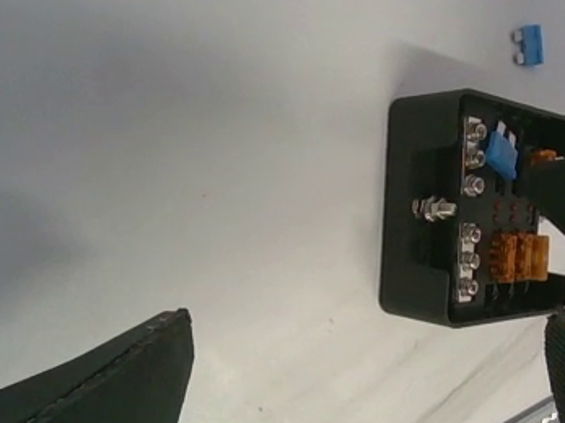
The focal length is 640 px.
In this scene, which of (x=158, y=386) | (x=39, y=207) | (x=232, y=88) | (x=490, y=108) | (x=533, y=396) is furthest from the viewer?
(x=533, y=396)

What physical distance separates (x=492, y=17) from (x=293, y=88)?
120mm

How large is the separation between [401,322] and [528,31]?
15.2 cm

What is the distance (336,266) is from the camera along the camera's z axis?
228 mm

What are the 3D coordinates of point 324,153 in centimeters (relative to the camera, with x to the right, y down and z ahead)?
(1.5, -2.0, 22.3)

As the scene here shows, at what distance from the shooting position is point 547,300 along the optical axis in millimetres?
261

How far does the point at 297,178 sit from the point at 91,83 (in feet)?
0.234

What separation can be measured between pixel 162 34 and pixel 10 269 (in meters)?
0.074

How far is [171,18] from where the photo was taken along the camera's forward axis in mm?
187

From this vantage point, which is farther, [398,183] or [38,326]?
[398,183]

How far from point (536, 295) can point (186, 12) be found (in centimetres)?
17.7

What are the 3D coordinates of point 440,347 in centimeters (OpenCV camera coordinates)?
(6.8, 5.8, 26.5)

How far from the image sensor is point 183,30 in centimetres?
18.9

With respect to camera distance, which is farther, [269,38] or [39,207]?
[269,38]

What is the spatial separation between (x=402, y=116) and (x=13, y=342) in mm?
147

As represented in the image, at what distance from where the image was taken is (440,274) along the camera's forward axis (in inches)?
8.54

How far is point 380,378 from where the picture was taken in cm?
24.3

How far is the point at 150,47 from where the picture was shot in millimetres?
184

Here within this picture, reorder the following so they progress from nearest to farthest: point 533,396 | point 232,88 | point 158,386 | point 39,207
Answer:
point 158,386
point 39,207
point 232,88
point 533,396

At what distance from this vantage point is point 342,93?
0.226 m

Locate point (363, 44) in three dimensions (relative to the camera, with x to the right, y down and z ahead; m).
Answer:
(0.030, -0.060, 0.232)

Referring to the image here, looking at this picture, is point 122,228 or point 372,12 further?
point 372,12

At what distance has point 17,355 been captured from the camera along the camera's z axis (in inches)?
6.50
